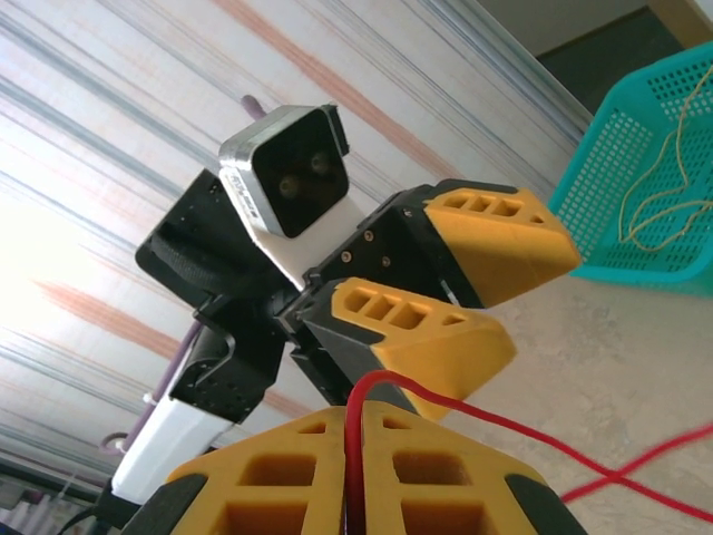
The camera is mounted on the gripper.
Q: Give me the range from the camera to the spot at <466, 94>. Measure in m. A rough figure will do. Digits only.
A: 0.82
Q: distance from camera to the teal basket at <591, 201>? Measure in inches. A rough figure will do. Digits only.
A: 27
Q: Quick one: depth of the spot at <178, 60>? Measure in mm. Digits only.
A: 677
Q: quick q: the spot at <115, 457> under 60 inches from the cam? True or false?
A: true
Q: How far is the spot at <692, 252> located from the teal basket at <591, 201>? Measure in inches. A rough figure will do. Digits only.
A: 7
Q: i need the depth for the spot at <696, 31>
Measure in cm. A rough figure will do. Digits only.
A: 66
